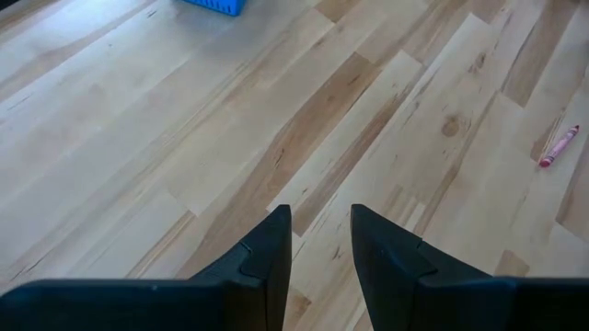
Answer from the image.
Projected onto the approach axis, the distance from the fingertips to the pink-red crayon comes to 269 mm.
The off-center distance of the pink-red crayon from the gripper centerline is 325 mm to the right.
